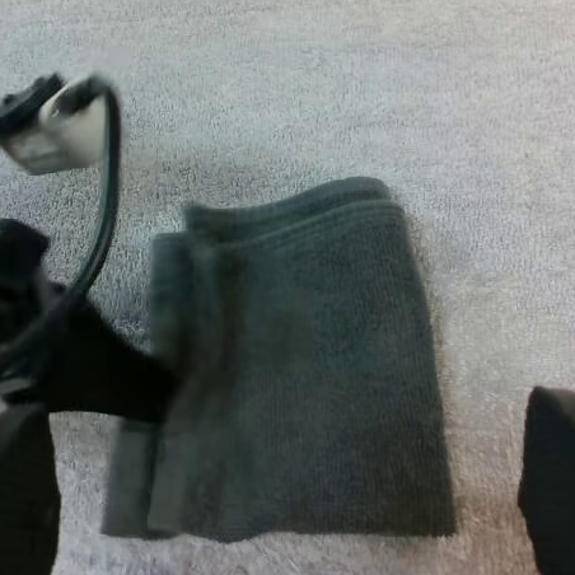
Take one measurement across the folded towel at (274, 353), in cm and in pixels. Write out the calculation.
Physical span ≈ 16.1 cm
Edge pixels: (271, 202), (279, 530)
Span in pixels = sqrt((279 - 271)^2 + (530 - 202)^2) = 328 px
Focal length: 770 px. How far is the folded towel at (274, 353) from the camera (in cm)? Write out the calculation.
Depth = focal length * physical span / span in pixels = 770 * 16.1 / 328 = 37.8 cm
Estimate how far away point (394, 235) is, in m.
0.372
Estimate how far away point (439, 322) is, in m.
0.355
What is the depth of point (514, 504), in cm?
31.9
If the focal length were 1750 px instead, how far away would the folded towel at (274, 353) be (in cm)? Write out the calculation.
Depth = focal length * physical span / span in pixels = 1750 * 16.1 / 328 = 85.9 cm
